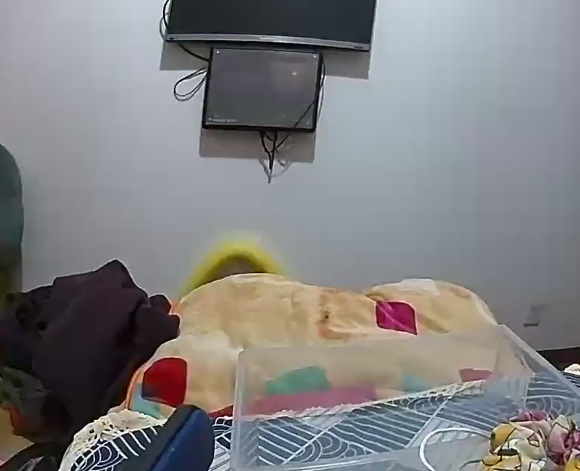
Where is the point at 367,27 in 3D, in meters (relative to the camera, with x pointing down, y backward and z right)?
(-0.762, -1.499, 0.243)

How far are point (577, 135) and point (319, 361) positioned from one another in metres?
1.860

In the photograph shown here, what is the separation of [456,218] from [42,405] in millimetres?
1562

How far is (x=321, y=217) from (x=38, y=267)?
3.852ft

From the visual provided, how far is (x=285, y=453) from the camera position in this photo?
0.352 m

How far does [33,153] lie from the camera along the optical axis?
155.8 cm

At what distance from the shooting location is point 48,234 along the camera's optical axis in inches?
63.54

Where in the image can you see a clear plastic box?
(386,415)

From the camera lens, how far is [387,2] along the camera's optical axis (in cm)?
154.7

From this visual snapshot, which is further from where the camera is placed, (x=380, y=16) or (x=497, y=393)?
(x=380, y=16)

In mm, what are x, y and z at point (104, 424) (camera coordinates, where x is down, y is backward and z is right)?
(187, -416, -205)

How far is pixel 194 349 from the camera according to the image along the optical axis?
0.753 m

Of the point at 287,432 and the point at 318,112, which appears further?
the point at 318,112

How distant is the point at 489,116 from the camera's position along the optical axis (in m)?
1.640

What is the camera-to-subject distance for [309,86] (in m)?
1.519

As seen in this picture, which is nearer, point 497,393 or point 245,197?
point 497,393

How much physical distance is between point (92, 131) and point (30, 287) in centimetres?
66.6

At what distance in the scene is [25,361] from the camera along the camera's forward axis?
2.410ft
